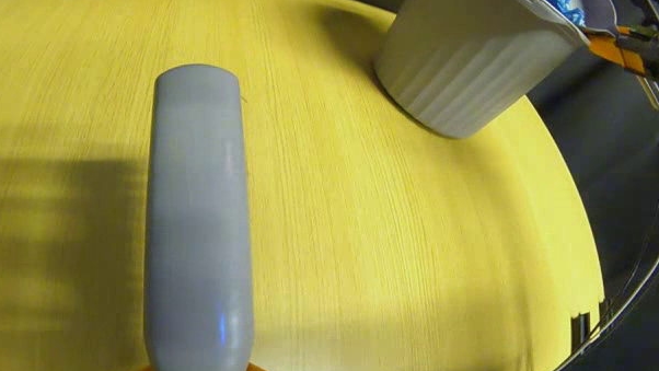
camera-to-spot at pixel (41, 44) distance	27 cm.
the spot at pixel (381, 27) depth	57 cm.
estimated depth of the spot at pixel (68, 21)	31 cm.
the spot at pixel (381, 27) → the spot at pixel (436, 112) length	26 cm.
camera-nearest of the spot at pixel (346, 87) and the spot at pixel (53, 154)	The spot at pixel (53, 154).
